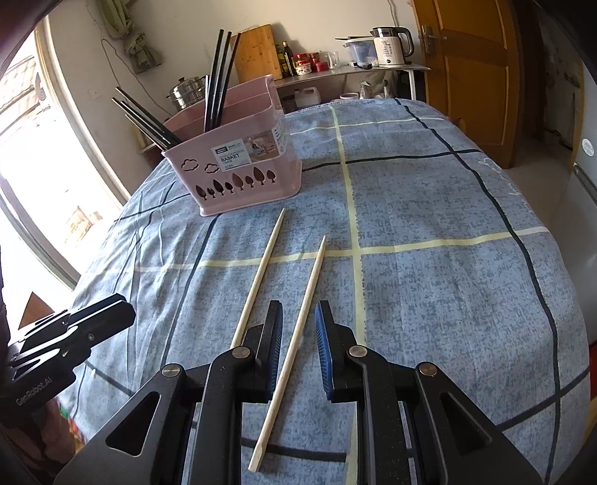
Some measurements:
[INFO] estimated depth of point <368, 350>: 3.1 inches.
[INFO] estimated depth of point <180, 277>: 9.2 inches.
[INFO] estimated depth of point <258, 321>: 6.9 inches.
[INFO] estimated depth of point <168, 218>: 12.9 inches.
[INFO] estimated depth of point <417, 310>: 5.6 inches.
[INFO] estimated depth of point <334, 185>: 10.2 inches.
